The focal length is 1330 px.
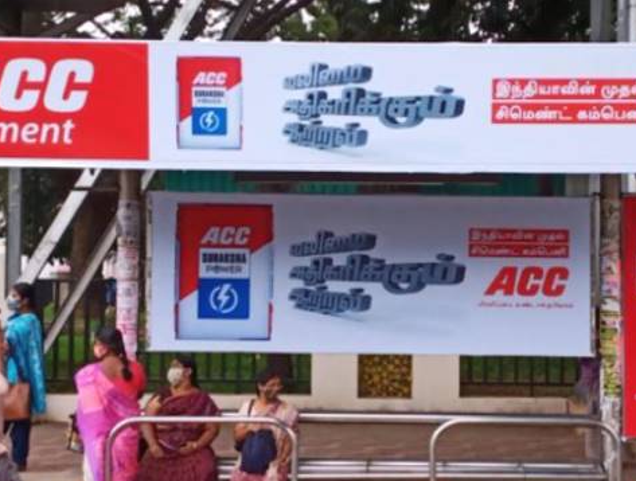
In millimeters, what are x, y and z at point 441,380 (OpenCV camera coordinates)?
(1242, 1412, 13336)

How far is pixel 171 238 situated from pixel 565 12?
915cm

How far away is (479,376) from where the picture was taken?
13385mm

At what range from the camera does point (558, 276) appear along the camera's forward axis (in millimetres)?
9279

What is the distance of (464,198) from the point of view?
9.36m

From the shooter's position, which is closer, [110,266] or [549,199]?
[549,199]

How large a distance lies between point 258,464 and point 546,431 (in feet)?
15.6

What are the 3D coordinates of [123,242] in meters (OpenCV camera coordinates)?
(-1.37, 0.01, 9.50)

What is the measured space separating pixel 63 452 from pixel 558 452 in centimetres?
423

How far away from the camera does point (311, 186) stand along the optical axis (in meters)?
15.0

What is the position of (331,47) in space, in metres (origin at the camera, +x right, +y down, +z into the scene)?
(0.09, -1.24, 8.55)

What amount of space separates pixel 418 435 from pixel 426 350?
10.2ft

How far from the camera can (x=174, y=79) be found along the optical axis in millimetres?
8513

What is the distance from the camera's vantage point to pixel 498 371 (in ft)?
44.2

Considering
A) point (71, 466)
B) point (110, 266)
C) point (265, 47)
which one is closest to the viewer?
point (265, 47)

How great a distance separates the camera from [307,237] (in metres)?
9.42

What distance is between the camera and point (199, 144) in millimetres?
8526

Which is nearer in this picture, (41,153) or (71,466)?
(41,153)

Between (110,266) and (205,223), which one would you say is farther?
(110,266)

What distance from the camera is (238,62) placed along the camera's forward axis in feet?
28.0

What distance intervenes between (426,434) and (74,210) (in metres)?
3.85

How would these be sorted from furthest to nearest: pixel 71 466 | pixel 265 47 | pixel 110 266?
pixel 110 266 > pixel 71 466 > pixel 265 47

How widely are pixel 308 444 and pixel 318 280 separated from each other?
9.14ft
